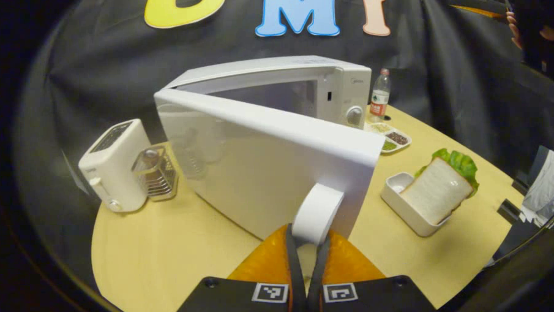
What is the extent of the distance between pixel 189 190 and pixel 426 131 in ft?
2.793

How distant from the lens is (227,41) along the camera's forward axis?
1.881 ft

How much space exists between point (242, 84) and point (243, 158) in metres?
0.220

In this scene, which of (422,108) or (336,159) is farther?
(422,108)

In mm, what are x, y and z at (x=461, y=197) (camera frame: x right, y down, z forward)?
(326, 94, 228)

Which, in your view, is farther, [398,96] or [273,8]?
[398,96]

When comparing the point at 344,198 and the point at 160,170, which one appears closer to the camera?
the point at 344,198

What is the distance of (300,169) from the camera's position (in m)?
0.141

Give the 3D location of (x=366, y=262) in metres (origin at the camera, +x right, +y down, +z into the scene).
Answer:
(0.047, 0.069, 0.086)

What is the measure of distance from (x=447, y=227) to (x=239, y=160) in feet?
1.437

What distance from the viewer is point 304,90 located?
462 millimetres

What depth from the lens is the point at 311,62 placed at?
1.268ft

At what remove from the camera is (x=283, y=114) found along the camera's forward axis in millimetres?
150

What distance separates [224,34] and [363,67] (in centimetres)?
50.1

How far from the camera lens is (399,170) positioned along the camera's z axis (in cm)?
44.9

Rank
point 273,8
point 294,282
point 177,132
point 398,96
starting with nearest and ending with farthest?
point 294,282, point 177,132, point 273,8, point 398,96

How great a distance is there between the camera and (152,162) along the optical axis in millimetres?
404

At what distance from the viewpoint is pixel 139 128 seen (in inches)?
17.36

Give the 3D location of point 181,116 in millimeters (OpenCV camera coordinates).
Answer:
(-124, -55, 225)

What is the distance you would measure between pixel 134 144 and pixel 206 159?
1.056ft

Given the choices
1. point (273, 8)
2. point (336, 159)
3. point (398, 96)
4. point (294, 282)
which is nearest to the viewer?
point (294, 282)

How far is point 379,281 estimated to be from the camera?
62 millimetres

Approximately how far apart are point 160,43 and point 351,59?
0.797 metres
